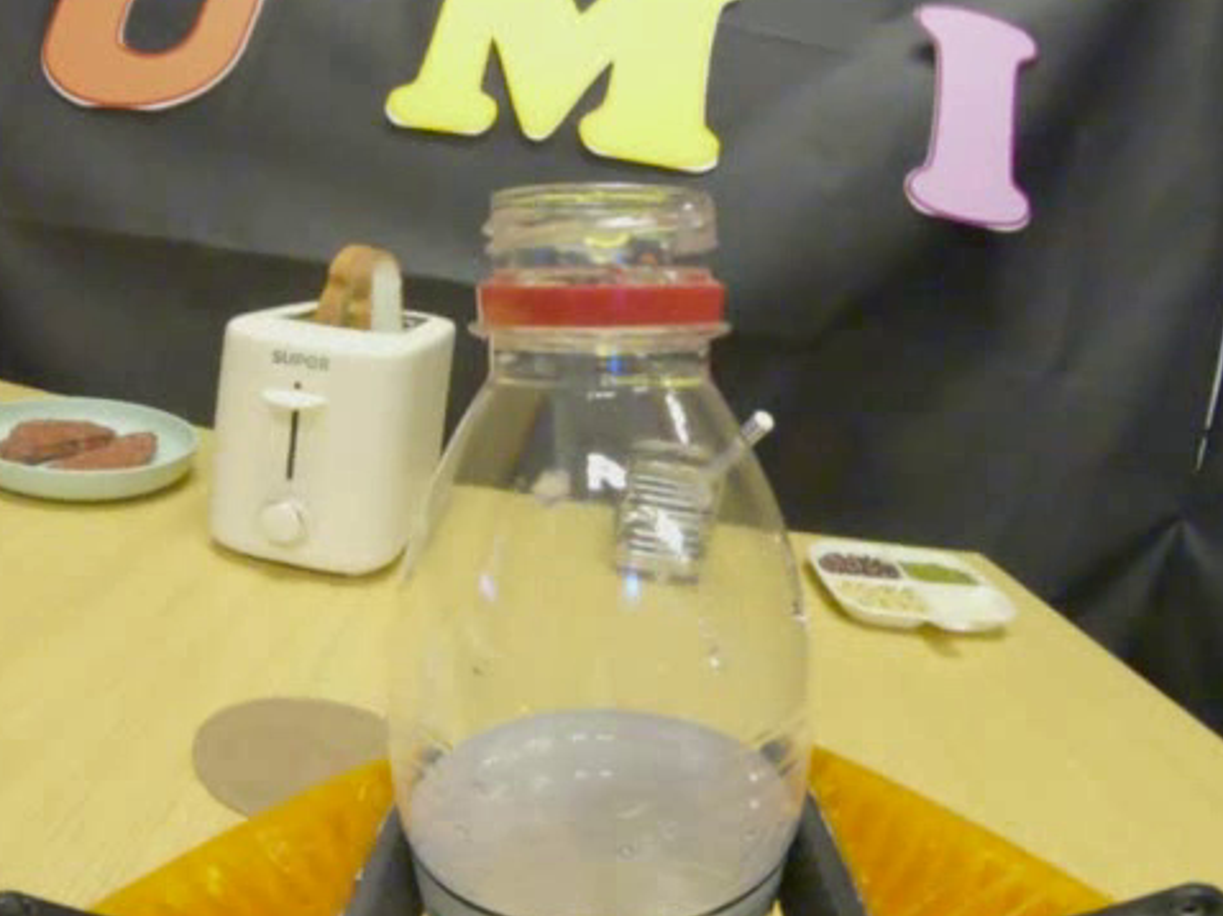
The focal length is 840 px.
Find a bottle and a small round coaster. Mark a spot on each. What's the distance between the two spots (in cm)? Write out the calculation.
Bottle: pixel (605, 740), depth ≈ 9.3 cm
Small round coaster: pixel (275, 745), depth ≈ 27.7 cm
Gap across the image ≈ 15.6 cm
Depth gap = 27.7 − 9.3 = 18.4 cm
Total distance = √(gap across the image² + depth gap²) = √(15.6² + 18.4²) = 24.1 cm
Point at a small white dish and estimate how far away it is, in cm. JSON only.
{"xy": [57, 484], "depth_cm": 46.0}
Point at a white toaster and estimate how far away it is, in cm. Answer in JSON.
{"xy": [331, 413], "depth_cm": 43.9}
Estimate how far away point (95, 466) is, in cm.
51.8
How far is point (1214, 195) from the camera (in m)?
0.850
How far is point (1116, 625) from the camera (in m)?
0.939
